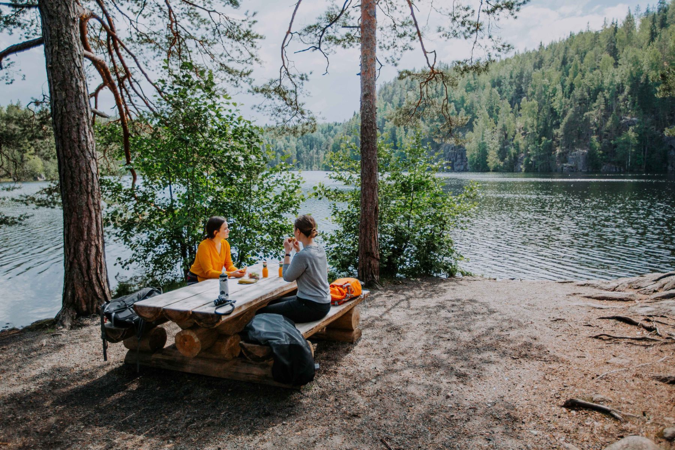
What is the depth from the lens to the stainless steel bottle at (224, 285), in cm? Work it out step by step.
Opposite edges: (222, 272), (223, 299)
True size parallel to the image plane ≈ 25.2 cm
Size in the image = √((223 − 222)² + (299 − 272)²) = 27 px
Focal length ≈ 380 px
Distance from the camera = focal length × true size ÷ size in the image = 380 × 25.2 ÷ 27 = 354.7 cm
